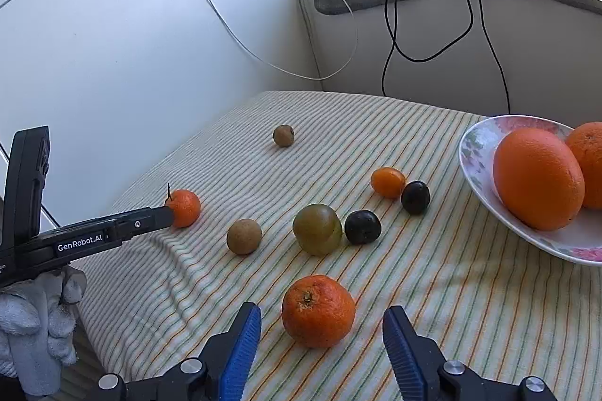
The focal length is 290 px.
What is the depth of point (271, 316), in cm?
17.3
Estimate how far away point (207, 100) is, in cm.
43.3
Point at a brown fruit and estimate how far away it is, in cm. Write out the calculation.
Position in the image: (245, 236)
Edges: (244, 218), (244, 255)
Span in the image = 255 - 218 = 37 px
Real span ≈ 2.7 cm
Depth = focal length · real span / span in the image = 290 · 2.7 / 37 = 21.2 cm
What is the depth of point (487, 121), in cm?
21.5
